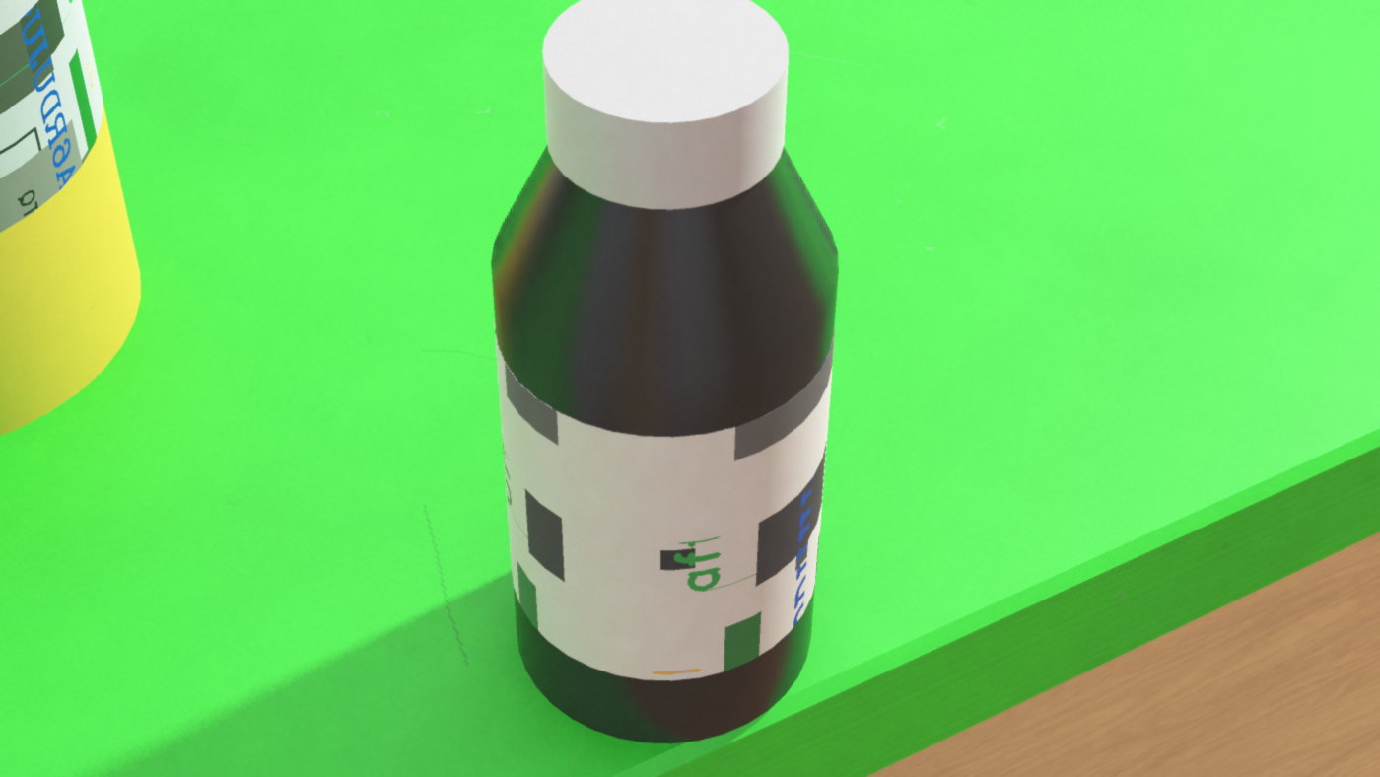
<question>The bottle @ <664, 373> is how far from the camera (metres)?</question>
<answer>0.270</answer>
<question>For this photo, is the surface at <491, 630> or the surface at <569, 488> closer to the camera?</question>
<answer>surface at <569, 488></answer>
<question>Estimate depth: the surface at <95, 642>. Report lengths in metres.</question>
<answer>0.335</answer>
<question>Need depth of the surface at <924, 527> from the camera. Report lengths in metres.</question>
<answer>0.354</answer>
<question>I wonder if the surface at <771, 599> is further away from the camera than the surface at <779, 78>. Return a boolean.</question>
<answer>True</answer>
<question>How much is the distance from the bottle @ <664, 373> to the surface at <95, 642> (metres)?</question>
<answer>0.118</answer>
